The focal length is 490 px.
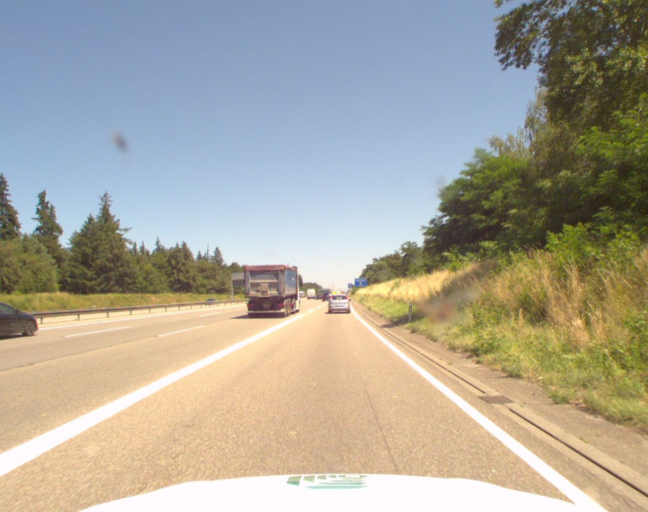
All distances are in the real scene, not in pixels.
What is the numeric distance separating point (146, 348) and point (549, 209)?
719 inches

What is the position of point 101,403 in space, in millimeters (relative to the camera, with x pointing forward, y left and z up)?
(6917, 3171, -2077)

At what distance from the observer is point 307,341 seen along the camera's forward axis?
50.1ft

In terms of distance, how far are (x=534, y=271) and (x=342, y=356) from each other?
643cm

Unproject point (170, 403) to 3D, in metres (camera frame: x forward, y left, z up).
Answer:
(6.75, 2.13, -2.03)

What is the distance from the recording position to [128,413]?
6.20 m

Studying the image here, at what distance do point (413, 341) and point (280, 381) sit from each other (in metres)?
7.48

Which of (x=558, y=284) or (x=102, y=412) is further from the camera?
(x=558, y=284)

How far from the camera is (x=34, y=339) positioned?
57.3 feet

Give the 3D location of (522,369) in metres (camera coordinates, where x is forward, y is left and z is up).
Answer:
(8.23, -3.33, -1.89)

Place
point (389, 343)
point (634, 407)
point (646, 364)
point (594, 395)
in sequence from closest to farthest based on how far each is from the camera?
point (634, 407) < point (594, 395) < point (646, 364) < point (389, 343)

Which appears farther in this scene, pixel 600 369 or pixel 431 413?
pixel 600 369

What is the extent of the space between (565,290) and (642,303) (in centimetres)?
262

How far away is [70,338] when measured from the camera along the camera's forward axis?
712 inches

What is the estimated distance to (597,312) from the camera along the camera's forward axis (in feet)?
30.6

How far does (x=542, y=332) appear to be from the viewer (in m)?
10.9

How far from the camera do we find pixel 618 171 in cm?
1529

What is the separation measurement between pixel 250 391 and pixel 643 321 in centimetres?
593

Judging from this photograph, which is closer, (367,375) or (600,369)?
(600,369)

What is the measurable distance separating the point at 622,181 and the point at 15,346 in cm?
1886

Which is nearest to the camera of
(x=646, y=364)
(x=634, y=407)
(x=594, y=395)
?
(x=634, y=407)

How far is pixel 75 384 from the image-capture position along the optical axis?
330 inches

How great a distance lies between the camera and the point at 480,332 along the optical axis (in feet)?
43.9
